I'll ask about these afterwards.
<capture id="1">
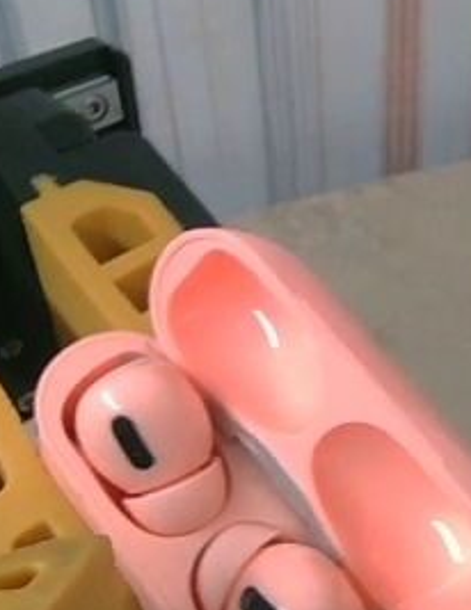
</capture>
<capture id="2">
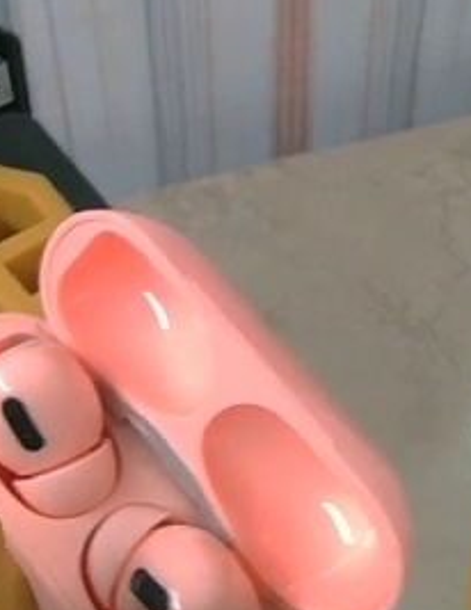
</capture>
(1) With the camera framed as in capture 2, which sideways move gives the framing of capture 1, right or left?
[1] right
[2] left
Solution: 2
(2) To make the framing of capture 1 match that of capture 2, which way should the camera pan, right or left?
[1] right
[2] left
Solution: 1
